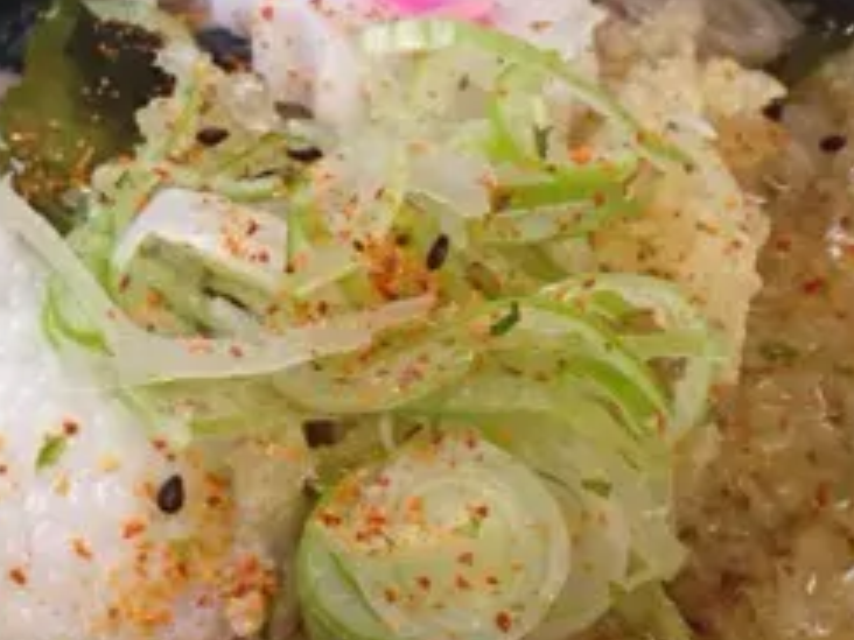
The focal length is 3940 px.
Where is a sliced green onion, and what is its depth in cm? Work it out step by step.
Location: (432, 557)
Opposite edges: (302, 613), (561, 501)
Apparent size = √((561 − 302)² + (613 − 501)²) = 282 px
Real size ≈ 2.1 cm
Depth = focal length × real size / apparent size = 3940 × 2.1 / 282 = 29.3 cm
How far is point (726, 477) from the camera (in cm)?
31.2
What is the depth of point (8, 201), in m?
0.317
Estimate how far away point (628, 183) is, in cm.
30.3
